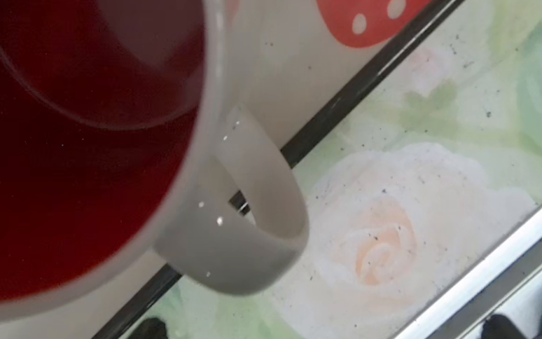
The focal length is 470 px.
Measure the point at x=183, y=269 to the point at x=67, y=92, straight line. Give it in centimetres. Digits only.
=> 7.5
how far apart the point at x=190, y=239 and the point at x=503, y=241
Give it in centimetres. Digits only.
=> 12.7
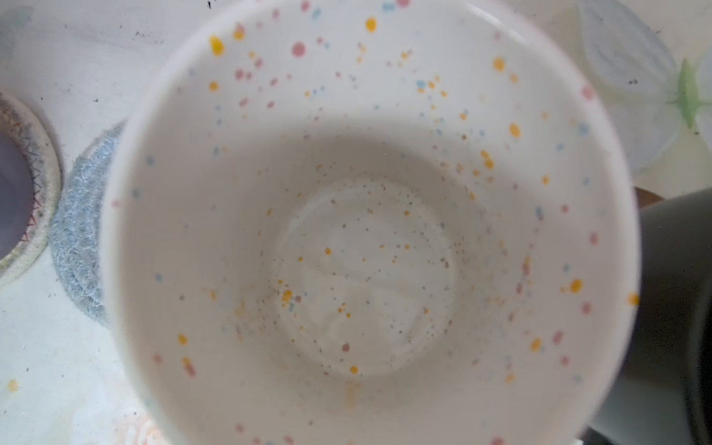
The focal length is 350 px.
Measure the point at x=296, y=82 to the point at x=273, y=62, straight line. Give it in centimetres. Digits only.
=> 0.7
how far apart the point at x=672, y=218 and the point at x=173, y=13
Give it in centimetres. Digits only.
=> 23.7
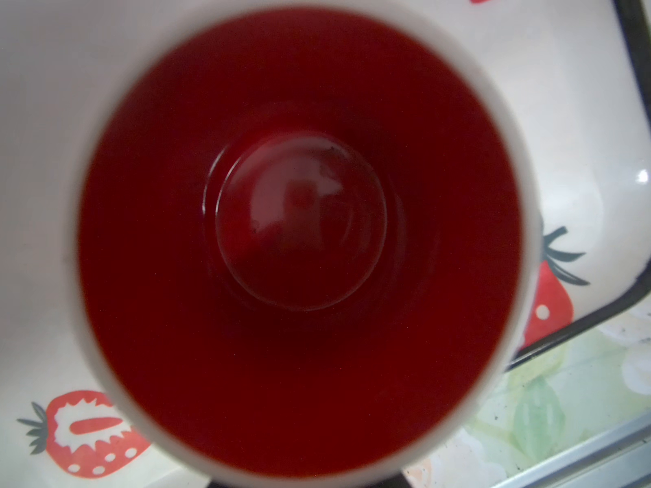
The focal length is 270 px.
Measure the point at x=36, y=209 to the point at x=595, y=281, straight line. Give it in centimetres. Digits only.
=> 26.1
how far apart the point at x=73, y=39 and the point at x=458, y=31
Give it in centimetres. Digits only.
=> 16.4
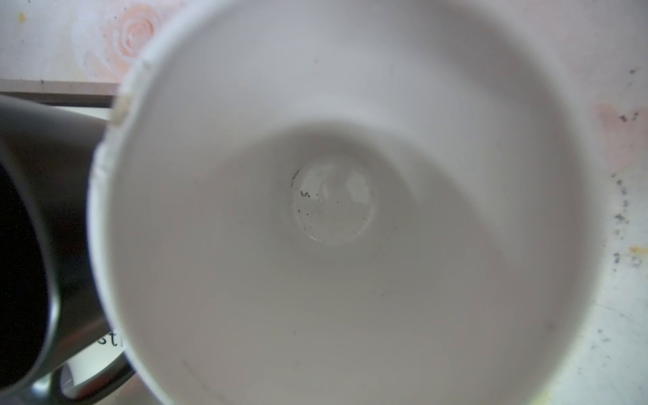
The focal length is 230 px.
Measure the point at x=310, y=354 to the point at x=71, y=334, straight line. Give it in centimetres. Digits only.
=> 6.8
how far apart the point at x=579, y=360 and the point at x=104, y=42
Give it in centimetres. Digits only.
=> 35.3
